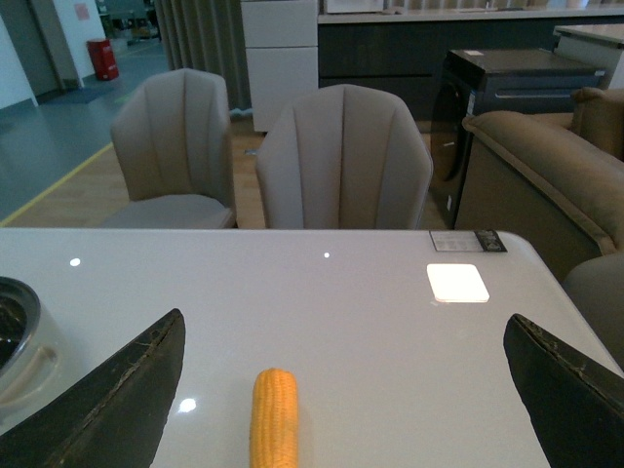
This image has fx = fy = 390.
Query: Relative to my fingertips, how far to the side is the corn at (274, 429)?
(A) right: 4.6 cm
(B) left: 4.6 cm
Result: B
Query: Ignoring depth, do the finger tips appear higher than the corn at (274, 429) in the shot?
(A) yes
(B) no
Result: A
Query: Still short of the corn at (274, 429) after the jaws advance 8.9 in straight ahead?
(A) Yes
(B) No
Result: B
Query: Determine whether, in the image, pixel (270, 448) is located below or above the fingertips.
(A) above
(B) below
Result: B
